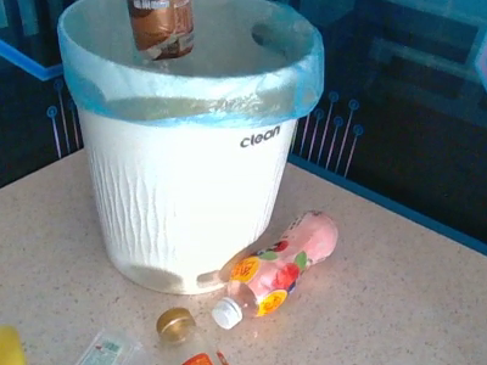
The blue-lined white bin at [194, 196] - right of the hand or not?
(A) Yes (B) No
B
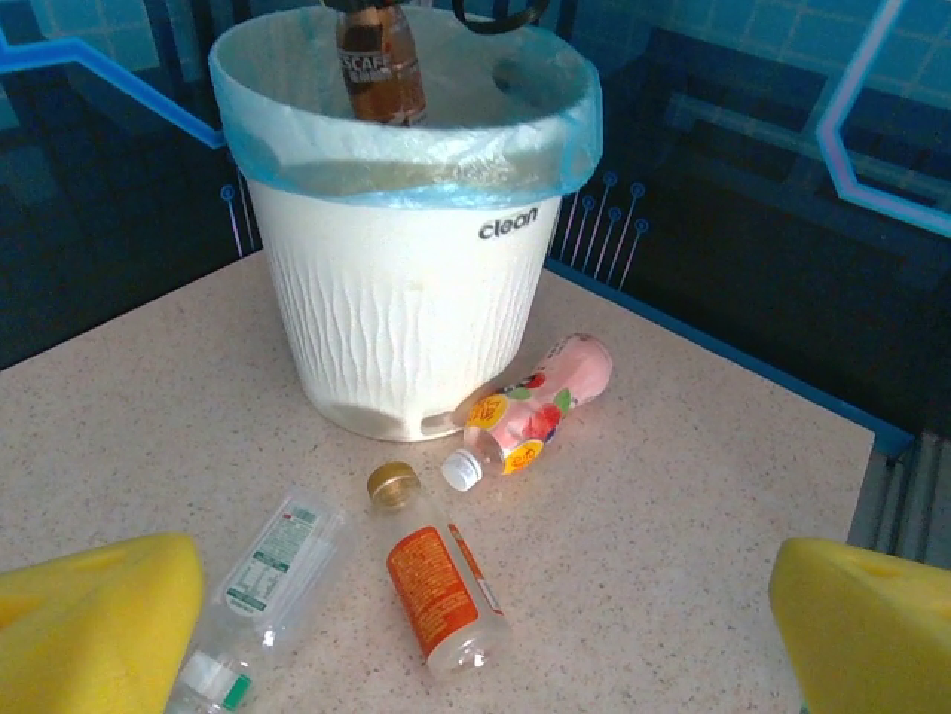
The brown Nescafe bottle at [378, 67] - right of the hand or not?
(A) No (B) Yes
A
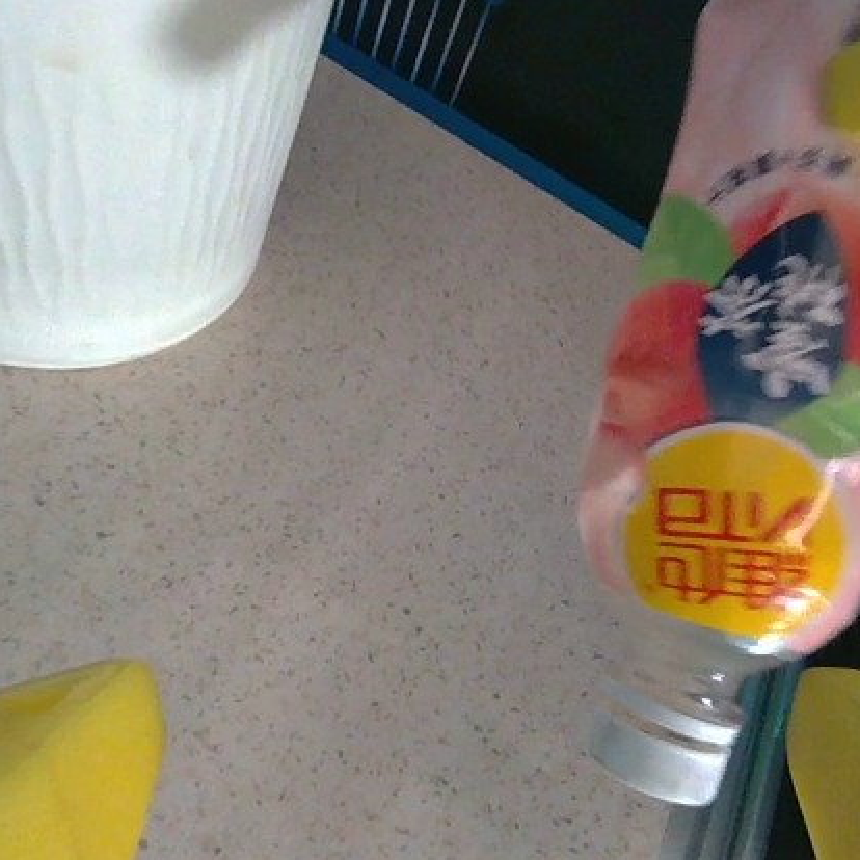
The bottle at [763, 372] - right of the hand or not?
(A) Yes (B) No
A
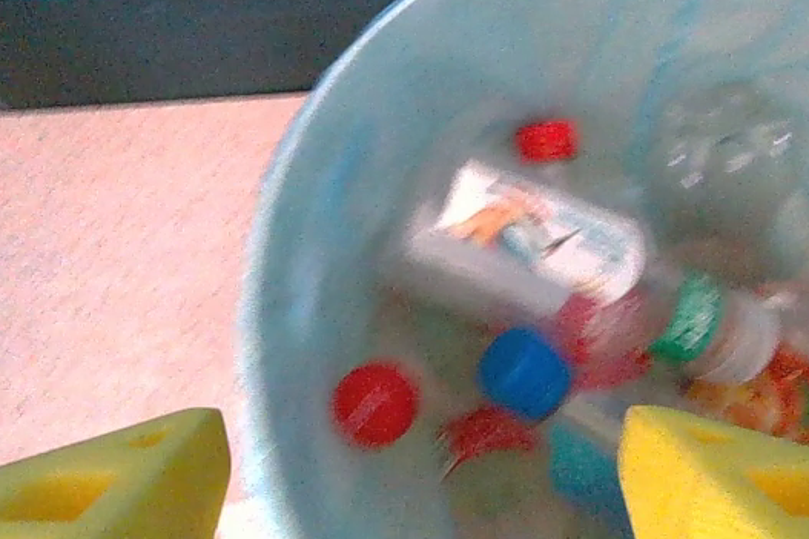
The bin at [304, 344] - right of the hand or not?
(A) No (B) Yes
A
